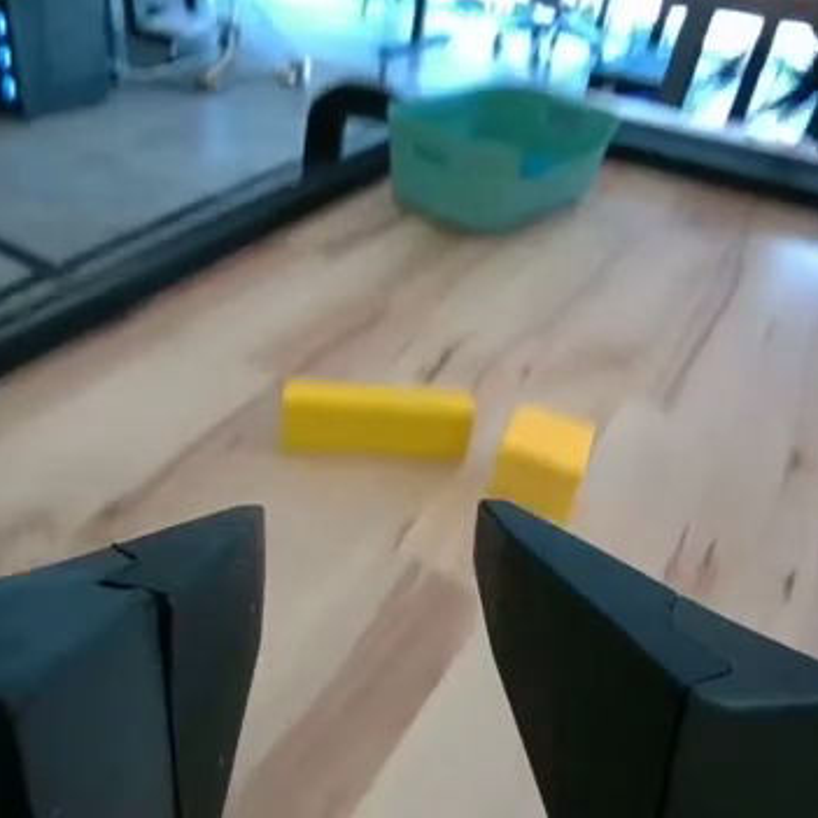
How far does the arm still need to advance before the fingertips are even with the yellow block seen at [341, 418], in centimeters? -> 18.2 cm
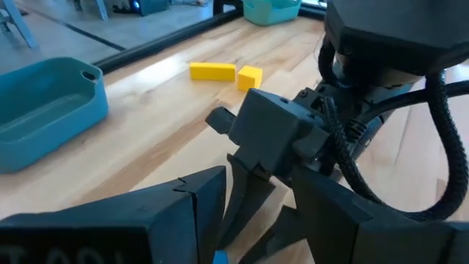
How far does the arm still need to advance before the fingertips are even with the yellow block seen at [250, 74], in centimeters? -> 28.2 cm
